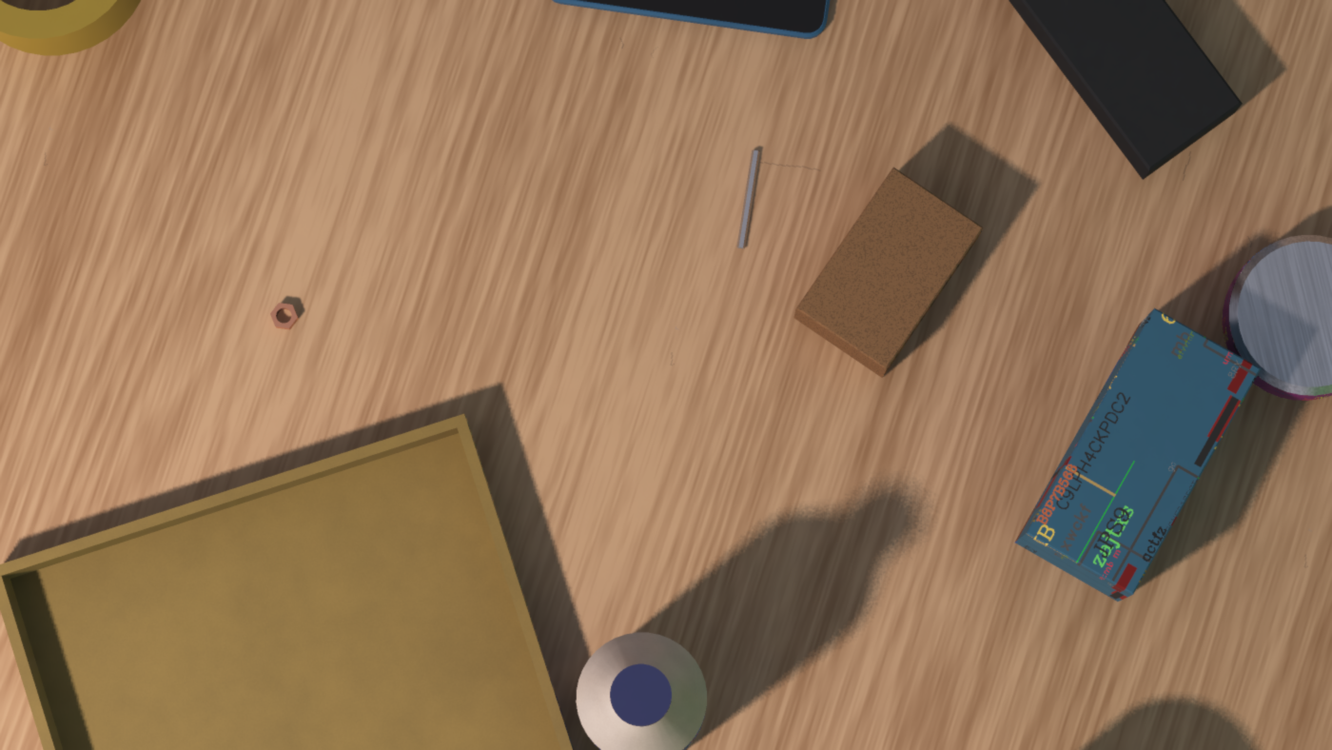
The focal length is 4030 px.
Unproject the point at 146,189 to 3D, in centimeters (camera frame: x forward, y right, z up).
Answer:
(215.4, -27.8, 9.9)

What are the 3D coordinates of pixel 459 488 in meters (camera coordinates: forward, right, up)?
(2.133, -0.110, -0.060)

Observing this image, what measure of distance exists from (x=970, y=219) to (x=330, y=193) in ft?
1.123

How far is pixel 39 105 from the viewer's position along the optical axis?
215.9cm

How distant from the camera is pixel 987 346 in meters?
2.144

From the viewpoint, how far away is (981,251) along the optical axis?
7.051 feet

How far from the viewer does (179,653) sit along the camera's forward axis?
2124 millimetres

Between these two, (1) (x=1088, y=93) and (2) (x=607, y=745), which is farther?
(1) (x=1088, y=93)

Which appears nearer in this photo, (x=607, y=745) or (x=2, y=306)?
(x=607, y=745)

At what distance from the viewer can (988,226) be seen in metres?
2.150

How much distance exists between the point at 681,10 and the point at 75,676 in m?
0.478

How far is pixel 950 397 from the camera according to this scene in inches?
84.28

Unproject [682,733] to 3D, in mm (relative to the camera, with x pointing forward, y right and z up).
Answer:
(1992, 8, -177)

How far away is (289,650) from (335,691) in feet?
0.106

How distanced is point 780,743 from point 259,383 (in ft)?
1.103

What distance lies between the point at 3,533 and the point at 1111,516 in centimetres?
58.4

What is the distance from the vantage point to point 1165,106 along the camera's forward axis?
212.4 centimetres

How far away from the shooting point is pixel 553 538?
6.998 feet

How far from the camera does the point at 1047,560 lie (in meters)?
2.123

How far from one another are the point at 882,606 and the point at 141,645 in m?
0.392
